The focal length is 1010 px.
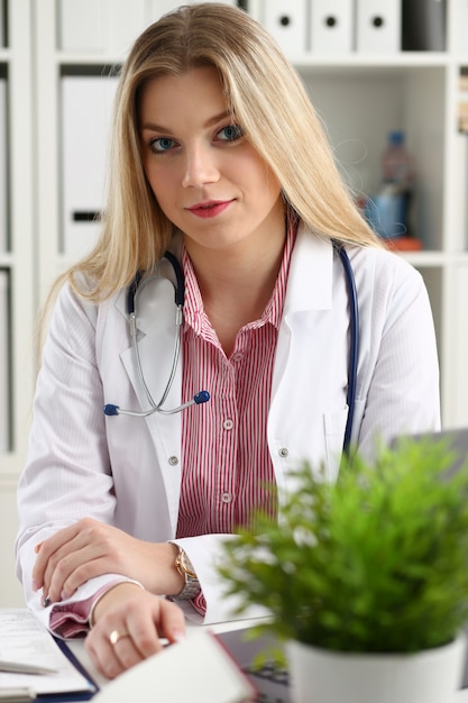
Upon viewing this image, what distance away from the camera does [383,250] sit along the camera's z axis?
151 centimetres

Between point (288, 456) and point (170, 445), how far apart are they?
0.16 metres

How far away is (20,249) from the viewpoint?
236 cm

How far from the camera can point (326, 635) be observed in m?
0.61

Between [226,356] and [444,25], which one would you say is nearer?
[226,356]

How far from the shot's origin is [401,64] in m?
2.39

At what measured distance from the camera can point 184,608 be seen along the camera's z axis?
1.14 m

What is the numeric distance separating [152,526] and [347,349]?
14.6 inches

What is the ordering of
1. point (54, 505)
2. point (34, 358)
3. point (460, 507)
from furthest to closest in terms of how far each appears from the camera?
point (34, 358)
point (54, 505)
point (460, 507)

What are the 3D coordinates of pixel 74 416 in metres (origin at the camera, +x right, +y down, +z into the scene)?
(-0.22, 0.09, 1.39)

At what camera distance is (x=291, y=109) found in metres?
1.42

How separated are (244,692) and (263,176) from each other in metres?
0.91

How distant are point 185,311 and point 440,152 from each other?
1.17 m

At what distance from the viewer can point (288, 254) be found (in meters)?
1.50

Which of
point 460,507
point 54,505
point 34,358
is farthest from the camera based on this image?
point 34,358

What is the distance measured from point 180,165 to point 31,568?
1.88 ft

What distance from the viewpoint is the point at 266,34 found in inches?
55.7

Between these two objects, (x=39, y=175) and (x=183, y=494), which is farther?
(x=39, y=175)

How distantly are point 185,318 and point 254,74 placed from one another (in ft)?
1.16

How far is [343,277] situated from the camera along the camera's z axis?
4.83ft

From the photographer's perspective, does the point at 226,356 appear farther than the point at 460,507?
Yes

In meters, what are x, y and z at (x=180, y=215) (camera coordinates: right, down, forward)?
(-0.08, -0.19, 1.42)

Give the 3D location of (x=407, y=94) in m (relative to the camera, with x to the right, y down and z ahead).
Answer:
(0.45, -0.67, 2.62)
